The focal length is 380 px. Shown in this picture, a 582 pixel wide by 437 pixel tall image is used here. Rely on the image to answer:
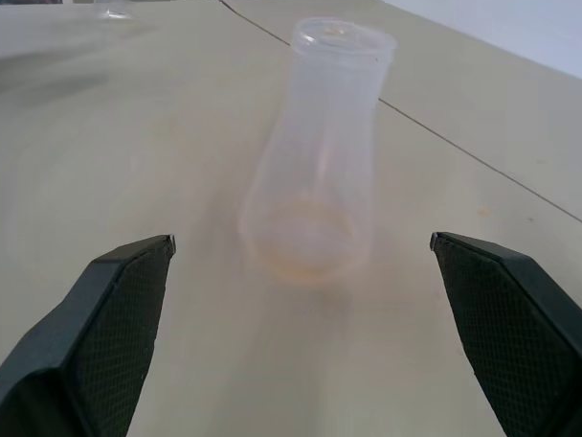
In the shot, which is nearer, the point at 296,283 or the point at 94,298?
the point at 94,298

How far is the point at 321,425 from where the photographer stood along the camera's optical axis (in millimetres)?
153

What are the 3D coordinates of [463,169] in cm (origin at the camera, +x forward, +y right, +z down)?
(32.5, 14.8, -4.2)

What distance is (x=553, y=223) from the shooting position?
0.926 ft

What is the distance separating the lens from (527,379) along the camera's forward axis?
6.5cm

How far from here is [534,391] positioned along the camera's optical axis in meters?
0.064

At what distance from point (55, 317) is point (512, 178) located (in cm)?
35.1

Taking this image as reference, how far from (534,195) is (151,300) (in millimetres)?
322

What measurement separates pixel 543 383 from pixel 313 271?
16.1 cm

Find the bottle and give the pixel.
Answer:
(317,161)

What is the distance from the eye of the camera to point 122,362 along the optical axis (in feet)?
0.222

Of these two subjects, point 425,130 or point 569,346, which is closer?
point 569,346

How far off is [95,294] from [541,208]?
12.85 inches

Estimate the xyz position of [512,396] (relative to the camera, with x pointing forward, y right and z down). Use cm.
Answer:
(6.9, 4.1, 3.3)

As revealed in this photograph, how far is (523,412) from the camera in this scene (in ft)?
0.216

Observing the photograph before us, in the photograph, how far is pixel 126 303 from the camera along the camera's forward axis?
0.231 ft

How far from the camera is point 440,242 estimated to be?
97mm

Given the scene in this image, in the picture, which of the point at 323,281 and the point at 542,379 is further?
the point at 323,281
